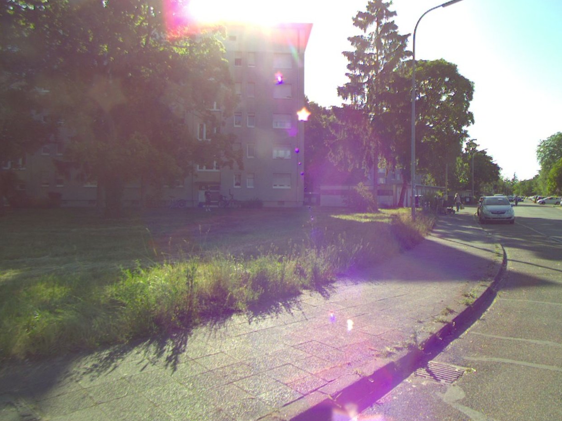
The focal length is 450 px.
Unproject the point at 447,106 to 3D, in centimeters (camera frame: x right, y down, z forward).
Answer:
(1353, -815, 3569)

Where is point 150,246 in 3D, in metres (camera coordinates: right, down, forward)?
(-3.15, 0.83, 11.21)

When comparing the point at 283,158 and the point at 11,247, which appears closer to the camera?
the point at 11,247

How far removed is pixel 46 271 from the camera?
7.19 meters

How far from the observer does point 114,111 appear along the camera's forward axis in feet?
93.0

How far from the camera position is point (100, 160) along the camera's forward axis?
1821 cm

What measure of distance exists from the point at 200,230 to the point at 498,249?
422 inches

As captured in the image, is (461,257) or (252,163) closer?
(461,257)

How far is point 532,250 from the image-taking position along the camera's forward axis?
1232 cm

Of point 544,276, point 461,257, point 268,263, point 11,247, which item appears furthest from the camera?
point 11,247

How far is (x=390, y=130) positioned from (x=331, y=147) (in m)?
4.69

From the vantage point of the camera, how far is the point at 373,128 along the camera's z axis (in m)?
34.0

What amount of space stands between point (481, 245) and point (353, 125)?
21.6m

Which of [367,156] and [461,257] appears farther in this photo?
[367,156]

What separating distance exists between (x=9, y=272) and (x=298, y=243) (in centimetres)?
607

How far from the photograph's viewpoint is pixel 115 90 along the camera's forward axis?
22.4 metres

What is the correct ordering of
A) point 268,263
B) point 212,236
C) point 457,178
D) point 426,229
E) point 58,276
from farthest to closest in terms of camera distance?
point 457,178
point 426,229
point 212,236
point 268,263
point 58,276

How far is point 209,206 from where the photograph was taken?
41117mm

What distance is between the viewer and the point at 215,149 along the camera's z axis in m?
20.6

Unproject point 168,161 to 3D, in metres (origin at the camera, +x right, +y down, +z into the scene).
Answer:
(-4.52, -1.89, 18.37)

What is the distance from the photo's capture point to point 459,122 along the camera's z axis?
39056mm

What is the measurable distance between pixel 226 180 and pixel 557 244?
30641 millimetres

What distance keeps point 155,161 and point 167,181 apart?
17221 mm
